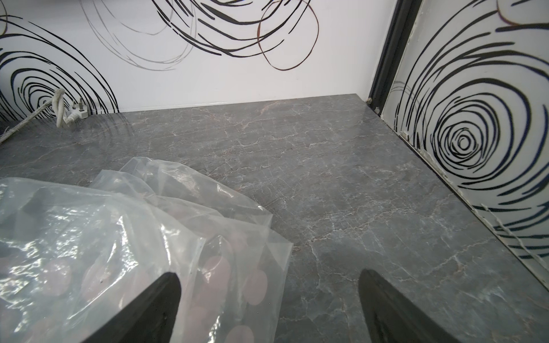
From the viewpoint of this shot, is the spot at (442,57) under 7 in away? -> no
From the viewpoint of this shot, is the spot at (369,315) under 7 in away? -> yes
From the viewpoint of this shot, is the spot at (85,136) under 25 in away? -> yes
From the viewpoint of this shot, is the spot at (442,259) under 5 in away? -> no
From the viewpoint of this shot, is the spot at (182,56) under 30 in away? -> yes
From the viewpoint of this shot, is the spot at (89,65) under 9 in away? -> no
